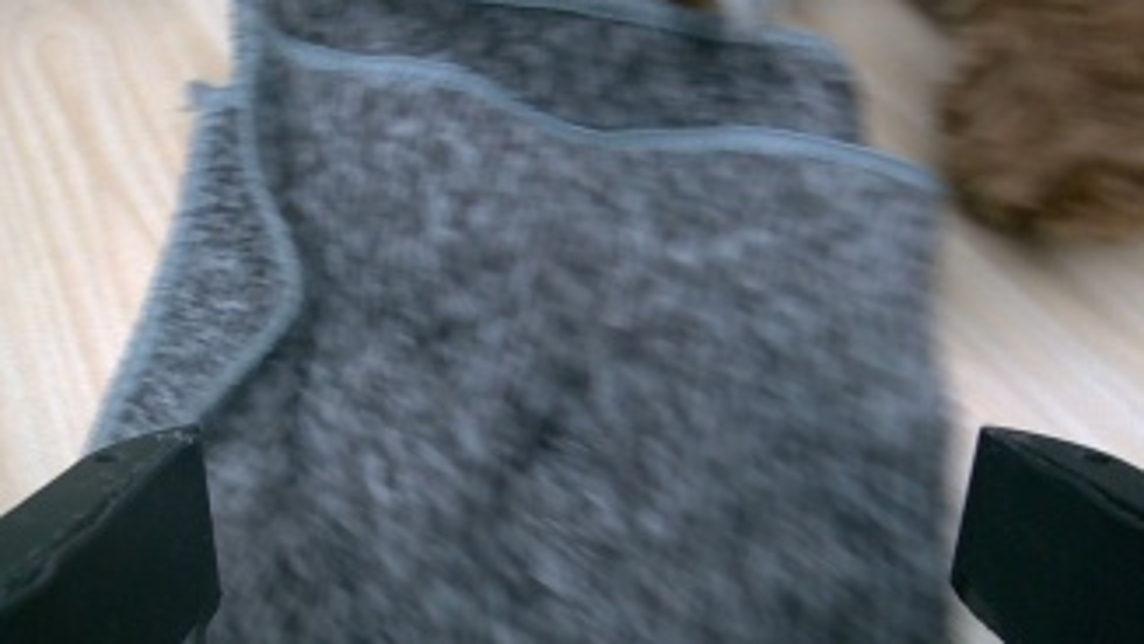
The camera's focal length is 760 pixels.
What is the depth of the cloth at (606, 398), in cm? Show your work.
Real span ≈ 15.5 cm
Edges: (106, 398), (942, 398)
Apparent span = 942 - 106 = 836 px
Depth = focal length * real span / apparent span = 760 * 15.5 / 836 = 14.1 cm
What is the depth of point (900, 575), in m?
0.110
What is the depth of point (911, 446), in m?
0.132
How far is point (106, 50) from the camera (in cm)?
18.7
